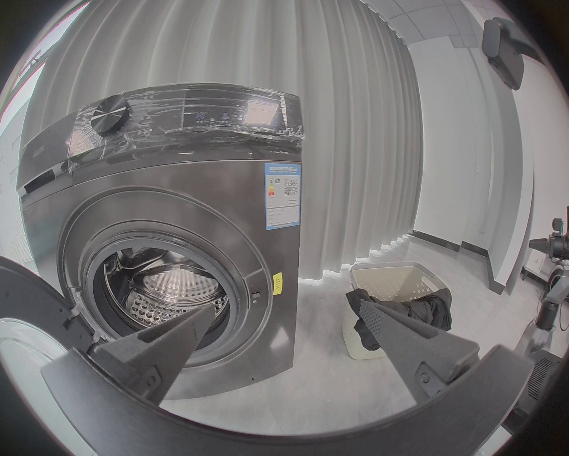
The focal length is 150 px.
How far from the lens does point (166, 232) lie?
0.638 feet

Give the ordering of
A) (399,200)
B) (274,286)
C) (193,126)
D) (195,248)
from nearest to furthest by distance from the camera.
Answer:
(193,126) → (195,248) → (274,286) → (399,200)

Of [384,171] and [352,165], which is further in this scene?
[384,171]

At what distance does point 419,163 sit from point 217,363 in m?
2.534

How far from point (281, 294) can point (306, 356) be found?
0.458 meters

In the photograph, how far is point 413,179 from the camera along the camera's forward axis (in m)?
1.436

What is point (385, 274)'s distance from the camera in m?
0.599

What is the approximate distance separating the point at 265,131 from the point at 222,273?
0.785ft

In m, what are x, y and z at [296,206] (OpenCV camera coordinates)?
(0.022, -0.037, 0.272)

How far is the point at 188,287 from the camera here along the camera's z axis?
19.51 inches

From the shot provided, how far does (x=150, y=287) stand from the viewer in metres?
0.420

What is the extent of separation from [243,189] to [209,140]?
0.084m

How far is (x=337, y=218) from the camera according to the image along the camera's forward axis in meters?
0.970

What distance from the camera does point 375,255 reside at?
1.358 meters

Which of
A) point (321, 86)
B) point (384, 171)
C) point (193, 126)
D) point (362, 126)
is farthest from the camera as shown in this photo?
point (384, 171)

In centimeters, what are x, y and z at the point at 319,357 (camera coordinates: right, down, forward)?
(14.6, 54.6, 51.9)

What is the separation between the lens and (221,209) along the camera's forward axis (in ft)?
0.716

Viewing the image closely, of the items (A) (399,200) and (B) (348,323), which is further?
(A) (399,200)

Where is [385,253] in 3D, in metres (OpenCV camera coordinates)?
(1.015, 0.265, 1.368)

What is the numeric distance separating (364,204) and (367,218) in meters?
0.186

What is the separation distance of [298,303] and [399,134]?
1.685 metres

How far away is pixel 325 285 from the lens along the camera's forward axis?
38.74 inches

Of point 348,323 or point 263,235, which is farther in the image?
point 348,323
